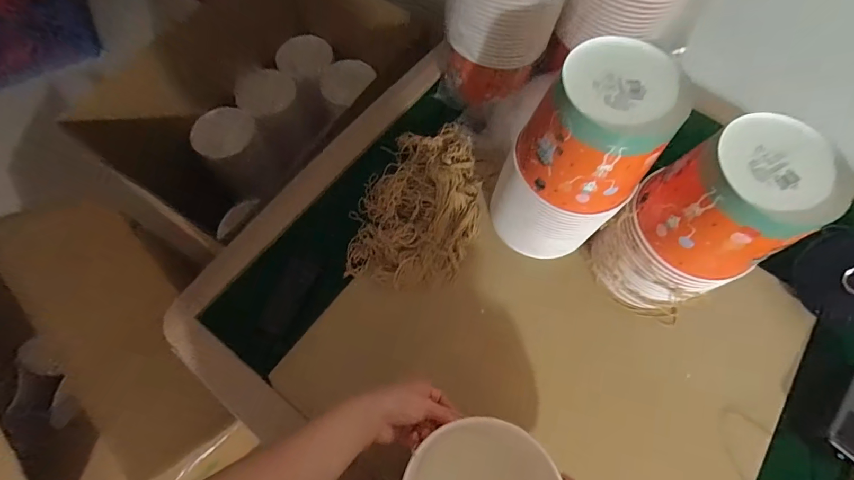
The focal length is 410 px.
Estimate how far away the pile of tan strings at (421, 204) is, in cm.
64.1
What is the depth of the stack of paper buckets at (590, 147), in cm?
52.4
